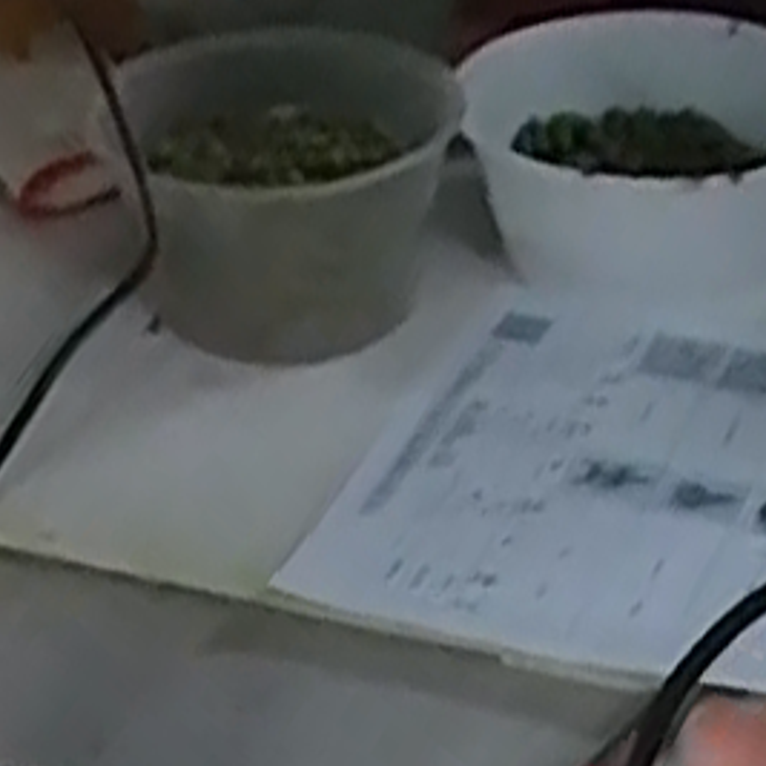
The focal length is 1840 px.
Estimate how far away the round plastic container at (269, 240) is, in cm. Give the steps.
Edge pixels: (121, 103), (462, 103)
Actual span ≈ 14.2 cm
Apparent span = 462 - 121 = 341 px
Distance = focal length × actual span / apparent span = 1840 × 14.2 / 341 = 76.6 cm
